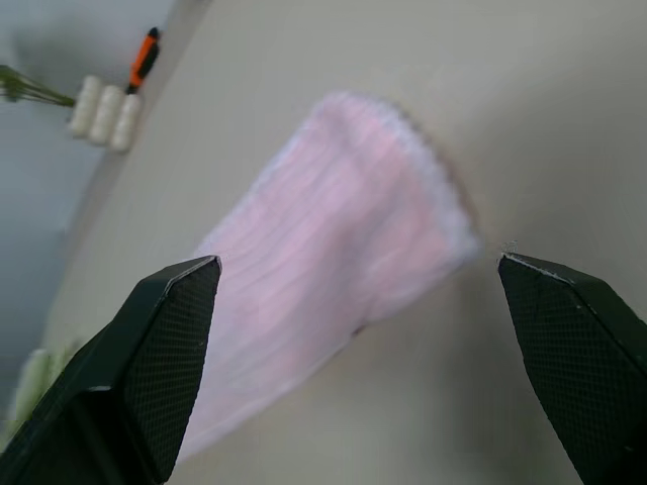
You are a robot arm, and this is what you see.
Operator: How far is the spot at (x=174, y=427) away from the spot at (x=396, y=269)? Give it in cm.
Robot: My estimate is 8.8 cm.
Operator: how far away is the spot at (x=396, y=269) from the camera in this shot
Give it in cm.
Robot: About 13.8 cm from the camera.
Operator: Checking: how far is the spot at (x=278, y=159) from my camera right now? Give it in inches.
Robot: 8.4 in from the camera.
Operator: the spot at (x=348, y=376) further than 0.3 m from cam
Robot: no
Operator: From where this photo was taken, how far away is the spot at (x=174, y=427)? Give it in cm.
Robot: Maybe 7.1 cm.
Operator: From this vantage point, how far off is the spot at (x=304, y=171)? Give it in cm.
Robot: 19.3 cm, roughly.
